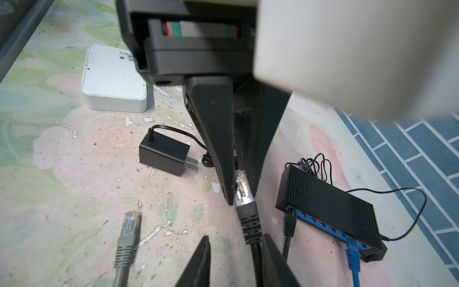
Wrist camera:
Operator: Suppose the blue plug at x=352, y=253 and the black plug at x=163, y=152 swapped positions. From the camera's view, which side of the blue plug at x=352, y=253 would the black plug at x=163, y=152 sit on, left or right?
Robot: right
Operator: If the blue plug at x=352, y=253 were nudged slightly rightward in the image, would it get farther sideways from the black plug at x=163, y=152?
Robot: yes
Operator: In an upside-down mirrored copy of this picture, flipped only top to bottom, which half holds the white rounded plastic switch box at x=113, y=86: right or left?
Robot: left
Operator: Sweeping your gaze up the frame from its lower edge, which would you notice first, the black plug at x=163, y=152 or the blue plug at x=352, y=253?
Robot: the blue plug
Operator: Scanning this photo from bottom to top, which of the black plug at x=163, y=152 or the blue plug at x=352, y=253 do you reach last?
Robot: the black plug
